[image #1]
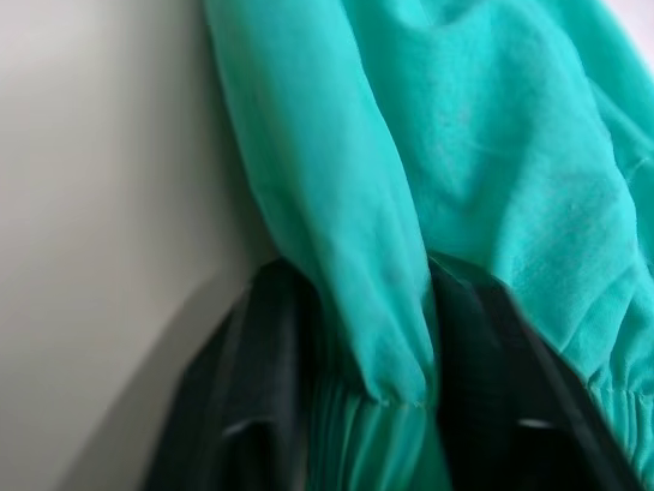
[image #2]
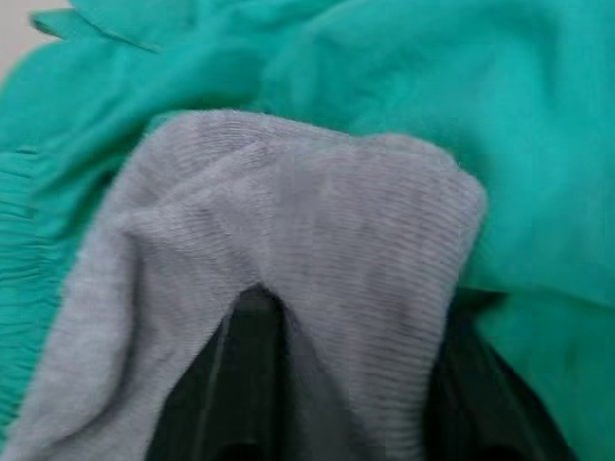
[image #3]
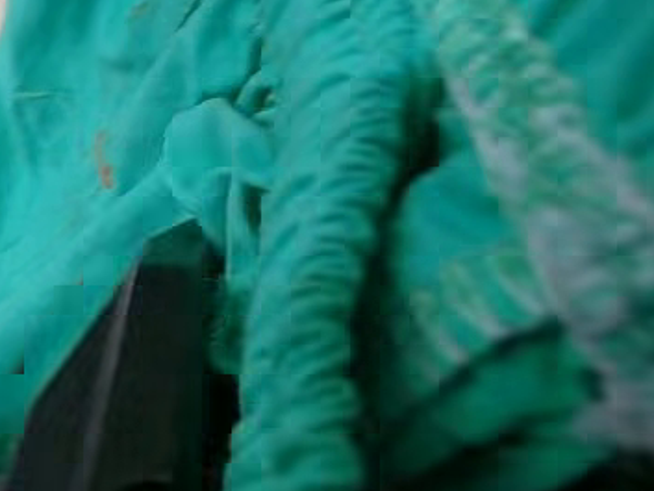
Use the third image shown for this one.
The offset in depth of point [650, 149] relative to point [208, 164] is -2.7cm.
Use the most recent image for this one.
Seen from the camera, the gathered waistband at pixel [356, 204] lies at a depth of 6.4cm.
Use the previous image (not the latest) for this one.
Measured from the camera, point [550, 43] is 8.0cm away.
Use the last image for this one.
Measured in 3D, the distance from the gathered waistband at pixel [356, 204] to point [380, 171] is 0.4cm.
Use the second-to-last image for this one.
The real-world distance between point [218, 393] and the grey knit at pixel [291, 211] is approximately 3.5cm.
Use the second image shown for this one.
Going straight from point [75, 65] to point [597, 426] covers 16.7cm.
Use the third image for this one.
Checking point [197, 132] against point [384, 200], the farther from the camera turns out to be point [197, 132].
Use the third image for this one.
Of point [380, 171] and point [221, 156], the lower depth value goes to point [380, 171].
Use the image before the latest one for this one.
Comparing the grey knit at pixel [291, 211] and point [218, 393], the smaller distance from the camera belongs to point [218, 393].
